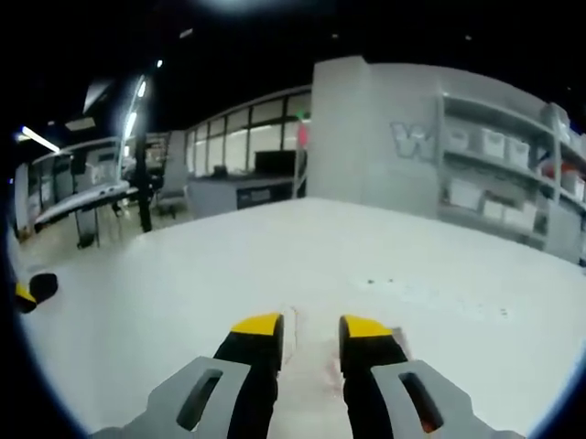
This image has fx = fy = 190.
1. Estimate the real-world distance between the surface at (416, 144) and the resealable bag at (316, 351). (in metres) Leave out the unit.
2.876
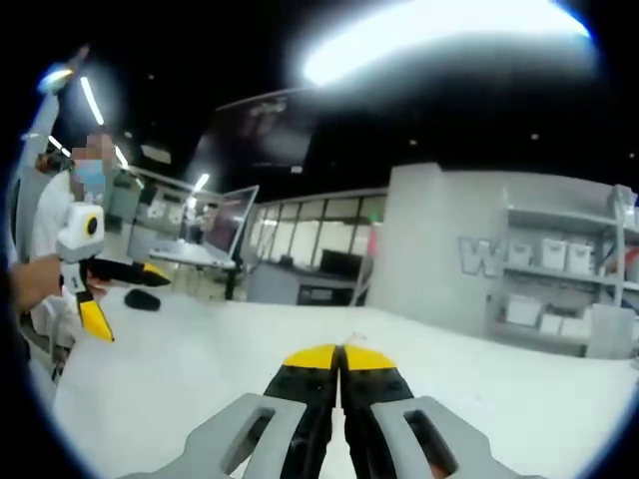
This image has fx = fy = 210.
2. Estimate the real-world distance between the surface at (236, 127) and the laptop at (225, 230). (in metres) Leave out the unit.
0.409
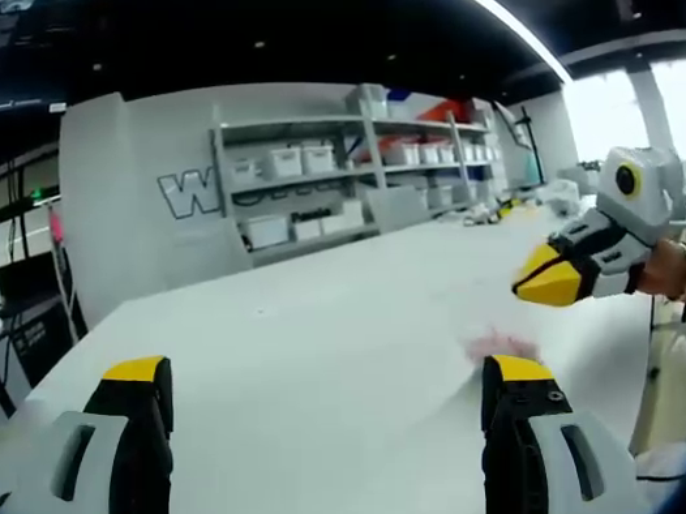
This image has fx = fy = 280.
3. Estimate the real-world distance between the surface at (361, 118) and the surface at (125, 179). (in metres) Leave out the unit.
2.274
